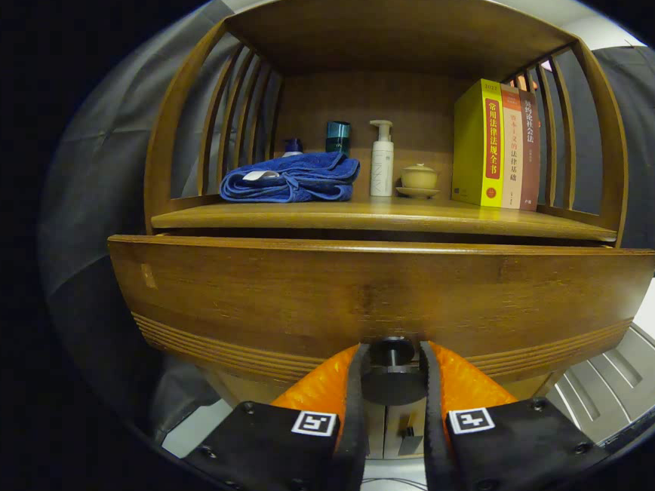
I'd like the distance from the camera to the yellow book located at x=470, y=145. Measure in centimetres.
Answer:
It's 37.9 cm away.
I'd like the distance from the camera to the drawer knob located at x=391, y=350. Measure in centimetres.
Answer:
It's 12.9 cm away.
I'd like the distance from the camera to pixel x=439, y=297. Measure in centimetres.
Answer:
It's 12.4 cm away.
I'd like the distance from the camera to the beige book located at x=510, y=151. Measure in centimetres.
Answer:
It's 31.2 cm away.
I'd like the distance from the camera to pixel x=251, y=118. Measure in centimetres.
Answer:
It's 42.9 cm away.
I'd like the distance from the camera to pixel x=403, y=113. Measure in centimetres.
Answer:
It's 48.8 cm away.
